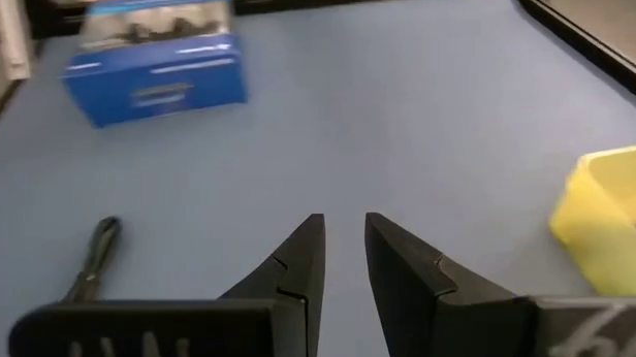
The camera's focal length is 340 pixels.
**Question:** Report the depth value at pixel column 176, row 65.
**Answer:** The depth is 33.7 cm.

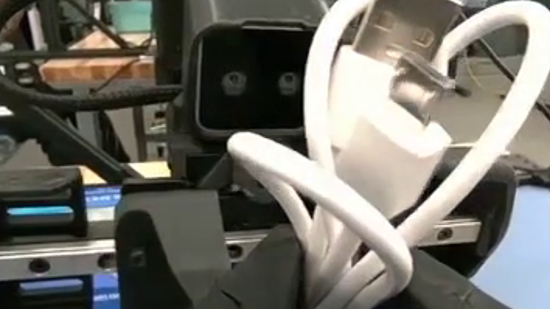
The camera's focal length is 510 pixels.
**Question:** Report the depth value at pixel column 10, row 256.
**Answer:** The depth is 16.1 cm.

